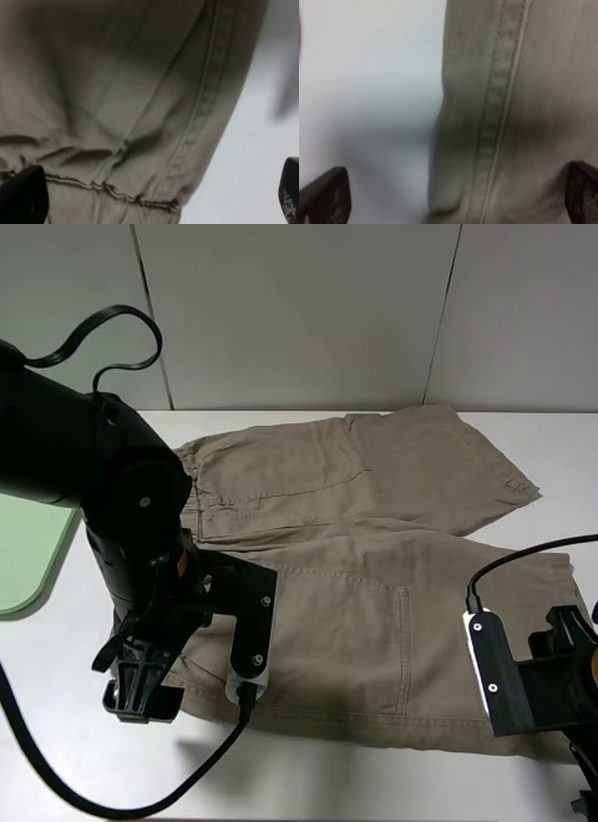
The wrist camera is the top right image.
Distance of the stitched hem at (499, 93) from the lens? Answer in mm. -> Maybe 125 mm.
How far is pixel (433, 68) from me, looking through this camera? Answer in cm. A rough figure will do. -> Close to 12 cm.
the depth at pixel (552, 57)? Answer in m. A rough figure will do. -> 0.12 m.
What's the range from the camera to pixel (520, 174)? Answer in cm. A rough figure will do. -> The camera is 14 cm from pixel (520, 174).
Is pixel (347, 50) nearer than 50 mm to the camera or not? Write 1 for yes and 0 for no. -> 0
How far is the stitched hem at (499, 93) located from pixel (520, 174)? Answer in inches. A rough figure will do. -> Close to 2 in.
